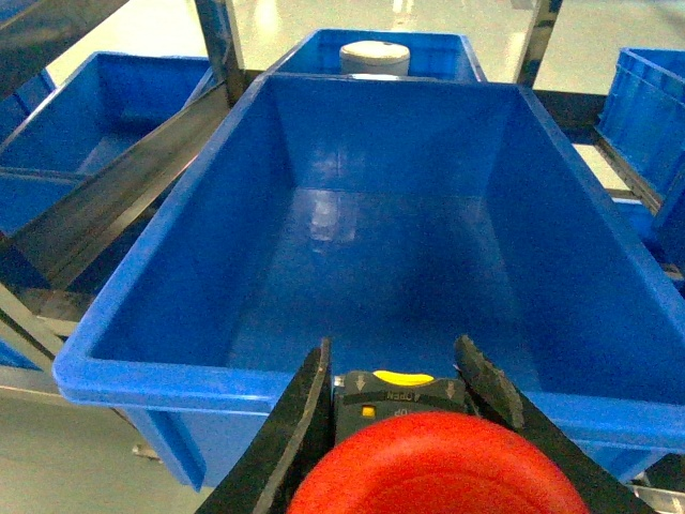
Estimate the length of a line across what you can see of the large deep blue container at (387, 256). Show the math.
True size ≈ 35.6 cm
Edges: (121, 262), (647, 251)
Apparent size = √((647 − 121)² + (262 − 251)²) = 526 px
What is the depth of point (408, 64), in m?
0.888
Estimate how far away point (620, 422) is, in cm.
19.9
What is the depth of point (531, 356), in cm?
44.2
